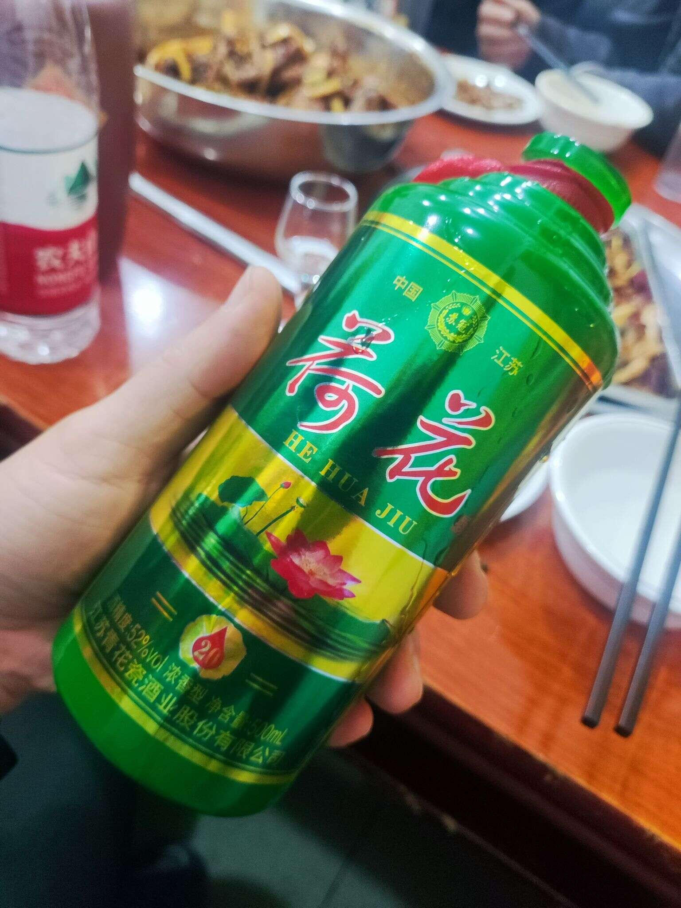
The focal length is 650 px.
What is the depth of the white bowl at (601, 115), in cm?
69.0
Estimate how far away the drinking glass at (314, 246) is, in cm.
39.3
